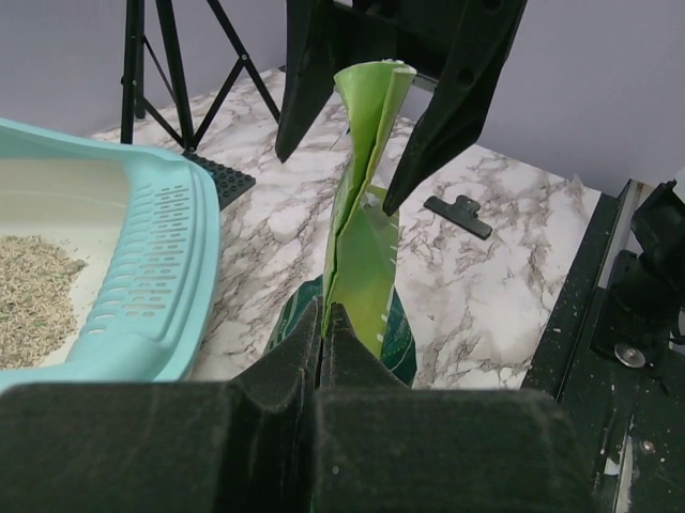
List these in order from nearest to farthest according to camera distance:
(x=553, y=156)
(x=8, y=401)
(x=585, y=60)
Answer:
(x=8, y=401)
(x=585, y=60)
(x=553, y=156)

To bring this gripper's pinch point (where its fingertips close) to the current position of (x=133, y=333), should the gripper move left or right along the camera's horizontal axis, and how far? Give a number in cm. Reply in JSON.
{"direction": "left", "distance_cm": 13.0}

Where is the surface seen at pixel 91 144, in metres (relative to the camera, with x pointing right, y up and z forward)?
(-0.254, 0.117, 0.416)

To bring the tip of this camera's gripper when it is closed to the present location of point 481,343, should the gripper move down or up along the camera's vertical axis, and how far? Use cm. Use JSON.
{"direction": "down", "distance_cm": 6.7}

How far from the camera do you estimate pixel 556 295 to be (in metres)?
0.497

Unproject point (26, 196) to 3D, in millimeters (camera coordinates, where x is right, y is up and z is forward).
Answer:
(-357, 73, 464)

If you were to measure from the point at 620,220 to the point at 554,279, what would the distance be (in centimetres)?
20.4

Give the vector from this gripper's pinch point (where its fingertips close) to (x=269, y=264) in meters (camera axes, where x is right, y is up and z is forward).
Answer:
(-0.082, 0.015, 0.340)

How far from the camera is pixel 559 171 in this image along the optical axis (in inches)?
29.48

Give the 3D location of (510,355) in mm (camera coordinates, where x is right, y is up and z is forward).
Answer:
(169, -96, 429)

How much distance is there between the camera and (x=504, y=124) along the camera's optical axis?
0.755 metres

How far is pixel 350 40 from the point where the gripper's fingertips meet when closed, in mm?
180

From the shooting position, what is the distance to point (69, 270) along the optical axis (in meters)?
0.442

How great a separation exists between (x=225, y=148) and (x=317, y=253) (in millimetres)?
280

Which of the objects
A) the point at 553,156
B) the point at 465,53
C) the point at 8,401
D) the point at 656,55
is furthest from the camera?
the point at 553,156

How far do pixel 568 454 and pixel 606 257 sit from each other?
62.2 centimetres

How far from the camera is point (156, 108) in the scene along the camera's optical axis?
741 mm

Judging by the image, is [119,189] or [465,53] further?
[119,189]

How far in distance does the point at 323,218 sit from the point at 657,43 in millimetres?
525

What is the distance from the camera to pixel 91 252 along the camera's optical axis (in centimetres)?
47.1

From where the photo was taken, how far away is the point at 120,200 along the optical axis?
1.522 feet

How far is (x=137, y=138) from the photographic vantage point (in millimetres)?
665

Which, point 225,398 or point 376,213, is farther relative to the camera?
point 376,213

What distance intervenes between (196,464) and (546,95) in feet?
2.624

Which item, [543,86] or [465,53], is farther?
[543,86]

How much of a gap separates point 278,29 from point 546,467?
1.021 meters

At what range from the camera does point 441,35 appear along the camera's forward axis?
21.6 cm
